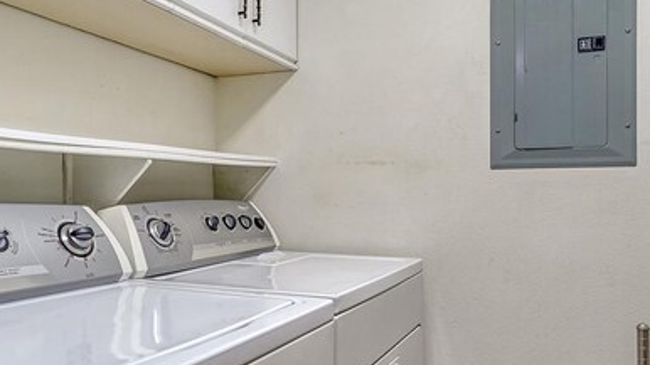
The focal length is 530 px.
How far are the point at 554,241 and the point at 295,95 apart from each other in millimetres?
1040

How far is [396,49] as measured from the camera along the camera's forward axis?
1.87m

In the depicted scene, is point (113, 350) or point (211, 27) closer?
point (113, 350)

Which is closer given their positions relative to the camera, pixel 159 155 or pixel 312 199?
pixel 159 155

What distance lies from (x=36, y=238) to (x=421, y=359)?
1216mm

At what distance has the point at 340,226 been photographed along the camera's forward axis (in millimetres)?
1923

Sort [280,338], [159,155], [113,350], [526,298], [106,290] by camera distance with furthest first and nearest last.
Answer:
[526,298] > [159,155] > [106,290] > [280,338] > [113,350]

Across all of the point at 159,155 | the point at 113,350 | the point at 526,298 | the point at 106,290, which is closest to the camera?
the point at 113,350

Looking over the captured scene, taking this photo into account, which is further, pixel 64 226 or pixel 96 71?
pixel 96 71

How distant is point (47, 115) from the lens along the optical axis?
55.9 inches

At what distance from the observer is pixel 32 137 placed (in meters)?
1.08

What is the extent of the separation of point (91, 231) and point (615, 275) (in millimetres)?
1485

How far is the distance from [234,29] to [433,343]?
1.22m

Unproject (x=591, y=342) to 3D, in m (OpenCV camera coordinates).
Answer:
(0.81, 0.49, 1.62)

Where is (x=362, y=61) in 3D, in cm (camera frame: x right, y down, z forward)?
(14, -44, 191)

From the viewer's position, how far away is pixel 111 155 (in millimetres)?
1278

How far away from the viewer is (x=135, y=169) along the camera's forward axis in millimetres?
1409

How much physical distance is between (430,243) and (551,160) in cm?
47

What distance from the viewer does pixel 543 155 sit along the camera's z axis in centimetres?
168

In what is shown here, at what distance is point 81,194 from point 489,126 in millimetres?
1277

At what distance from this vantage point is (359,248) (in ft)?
6.21

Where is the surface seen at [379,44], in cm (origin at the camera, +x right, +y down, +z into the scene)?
(19, -49, 189)

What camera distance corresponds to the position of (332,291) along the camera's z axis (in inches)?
43.6
